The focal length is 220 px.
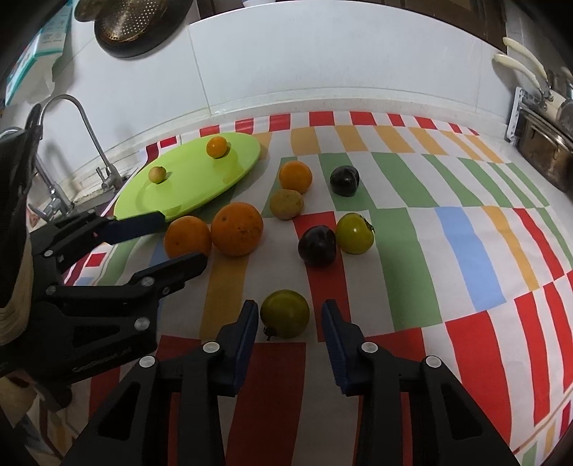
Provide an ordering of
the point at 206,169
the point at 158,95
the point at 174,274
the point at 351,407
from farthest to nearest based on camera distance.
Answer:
the point at 158,95 > the point at 206,169 > the point at 174,274 > the point at 351,407

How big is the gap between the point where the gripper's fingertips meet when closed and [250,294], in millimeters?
33

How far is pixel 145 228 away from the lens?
0.478 feet

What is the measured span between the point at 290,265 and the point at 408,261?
0.09 meters

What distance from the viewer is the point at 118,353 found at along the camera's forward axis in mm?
64

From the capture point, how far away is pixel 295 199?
0.583 ft

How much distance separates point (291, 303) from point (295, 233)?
0.239ft

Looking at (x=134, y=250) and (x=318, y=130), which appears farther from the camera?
(x=318, y=130)

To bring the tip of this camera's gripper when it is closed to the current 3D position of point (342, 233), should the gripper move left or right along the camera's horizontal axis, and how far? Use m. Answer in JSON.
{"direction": "right", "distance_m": 0.035}

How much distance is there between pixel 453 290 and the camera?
0.12 metres

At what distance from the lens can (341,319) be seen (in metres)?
0.10

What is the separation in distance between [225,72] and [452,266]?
428 millimetres

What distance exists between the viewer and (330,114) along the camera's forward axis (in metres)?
0.34

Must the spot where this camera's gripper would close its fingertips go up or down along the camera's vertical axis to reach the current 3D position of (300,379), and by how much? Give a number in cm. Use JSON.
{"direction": "down", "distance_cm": 3.8}

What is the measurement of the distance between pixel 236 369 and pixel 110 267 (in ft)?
0.70

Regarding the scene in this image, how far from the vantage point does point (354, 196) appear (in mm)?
199

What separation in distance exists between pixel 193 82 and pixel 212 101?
5.7 centimetres

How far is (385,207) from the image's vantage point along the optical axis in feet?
0.61

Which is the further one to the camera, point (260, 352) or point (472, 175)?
point (472, 175)

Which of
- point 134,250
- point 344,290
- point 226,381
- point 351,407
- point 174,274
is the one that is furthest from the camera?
point 134,250

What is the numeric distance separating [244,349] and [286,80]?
40.3 cm

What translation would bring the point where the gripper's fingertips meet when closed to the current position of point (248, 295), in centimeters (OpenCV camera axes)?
(-2.9, -0.3, 1.7)

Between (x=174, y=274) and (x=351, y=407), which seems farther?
(x=174, y=274)

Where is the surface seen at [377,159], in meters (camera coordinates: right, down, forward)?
(0.108, -0.107, 0.242)

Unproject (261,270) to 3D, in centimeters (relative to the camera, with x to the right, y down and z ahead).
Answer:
(-2.1, 1.7, 15.9)

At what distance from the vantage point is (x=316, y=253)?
0.14m

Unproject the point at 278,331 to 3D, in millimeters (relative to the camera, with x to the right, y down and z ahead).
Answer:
(-6, 46, 114)
